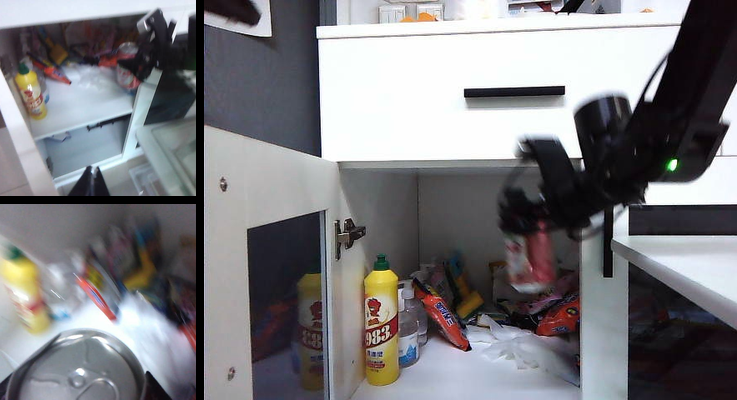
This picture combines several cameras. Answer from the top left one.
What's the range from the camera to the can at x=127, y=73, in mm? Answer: ~464 mm.
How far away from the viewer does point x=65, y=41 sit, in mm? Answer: ~951 mm.
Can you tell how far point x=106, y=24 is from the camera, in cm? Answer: ~90.3 cm.
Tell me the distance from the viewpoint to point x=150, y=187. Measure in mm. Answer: ~972 mm.
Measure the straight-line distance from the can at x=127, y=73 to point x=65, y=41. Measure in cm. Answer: ~58.7 cm.
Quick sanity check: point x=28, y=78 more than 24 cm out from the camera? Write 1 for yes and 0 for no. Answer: 1
